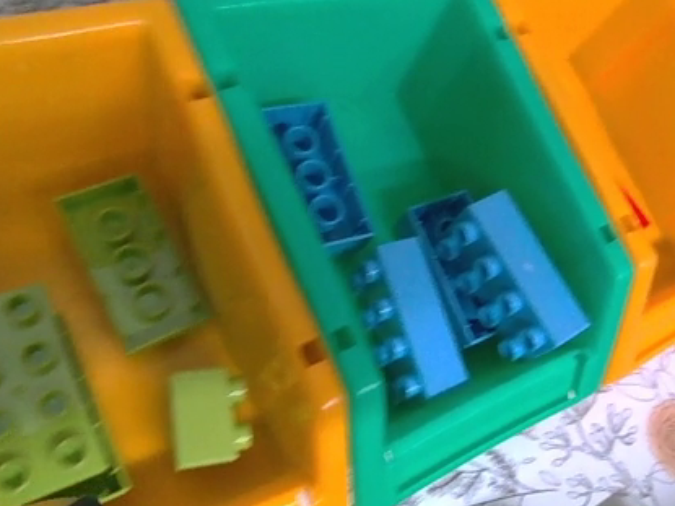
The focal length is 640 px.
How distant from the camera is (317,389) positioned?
18.0 centimetres

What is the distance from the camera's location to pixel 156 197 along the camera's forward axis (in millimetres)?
264

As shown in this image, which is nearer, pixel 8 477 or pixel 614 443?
pixel 8 477

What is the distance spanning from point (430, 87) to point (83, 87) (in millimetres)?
143

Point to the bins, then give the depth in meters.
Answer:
(431, 448), 0.219 meters

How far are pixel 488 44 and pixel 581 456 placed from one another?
7.36 inches

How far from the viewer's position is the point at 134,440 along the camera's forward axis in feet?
0.761

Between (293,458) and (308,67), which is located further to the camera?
(308,67)

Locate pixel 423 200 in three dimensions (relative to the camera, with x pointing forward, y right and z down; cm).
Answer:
(30.0, 4.1, -2.4)

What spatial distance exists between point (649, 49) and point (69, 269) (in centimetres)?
29.1

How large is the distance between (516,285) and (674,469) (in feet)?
0.486

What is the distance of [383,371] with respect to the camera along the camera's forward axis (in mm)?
255

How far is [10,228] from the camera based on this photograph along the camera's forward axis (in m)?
0.248

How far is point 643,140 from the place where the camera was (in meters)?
0.333

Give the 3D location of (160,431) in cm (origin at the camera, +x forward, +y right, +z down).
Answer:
(23.5, -6.4, 6.6)

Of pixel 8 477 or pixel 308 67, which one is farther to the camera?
pixel 308 67

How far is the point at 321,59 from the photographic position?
0.856ft

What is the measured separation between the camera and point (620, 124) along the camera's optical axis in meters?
0.343
